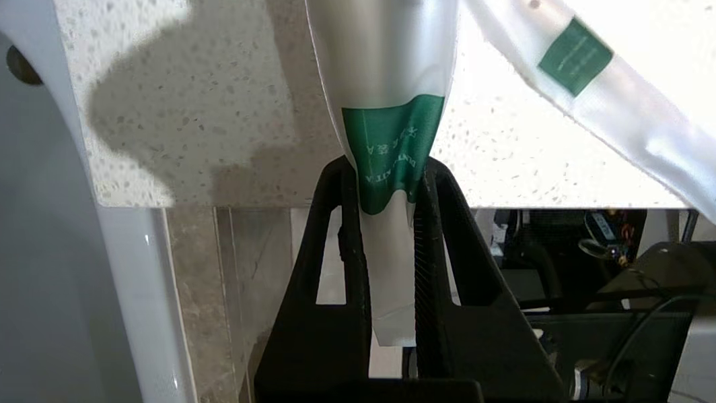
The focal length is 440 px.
Operator: Is the spot at pixel (264, 169) nearer the camera than the green label @ (393, 145) is? Yes or no?
Robot: no
Operator: Checking: how far is the spot at pixel (572, 4) from my camera right now, in cm? Round it.
Robot: 22 centimetres
Operator: Depth to the spot at pixel (646, 286), please. Give it in cm. Round it.
Robot: 41 centimetres
Operator: Which has the larger depth value, the spot at pixel (595, 348) or the spot at pixel (112, 23)?
Robot: the spot at pixel (595, 348)
